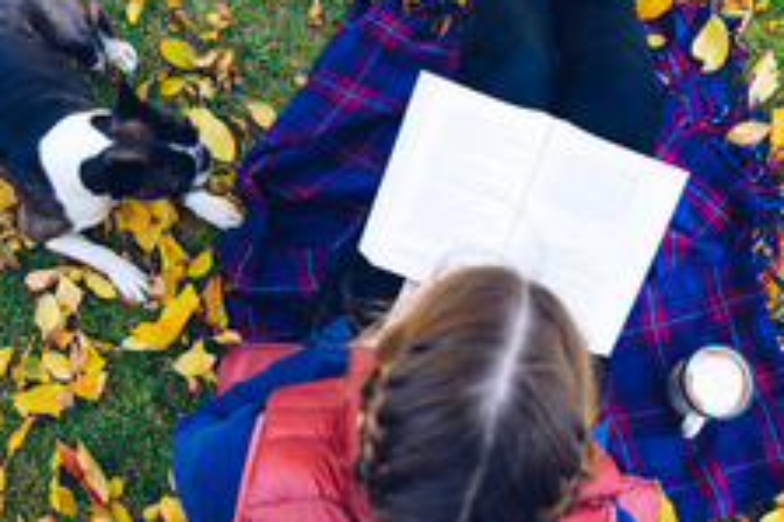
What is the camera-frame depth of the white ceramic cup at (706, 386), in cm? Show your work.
Opposite edges: (672, 406), (751, 368)
Physical span across the view ~ 26.9 cm
Apparent span = sqrt((751 - 672)**2 + (406 - 368)**2) = 88 px
Focal length ~ 870 px
Depth = focal length * physical span / apparent span = 870 * 26.9 / 88 = 265.9 cm
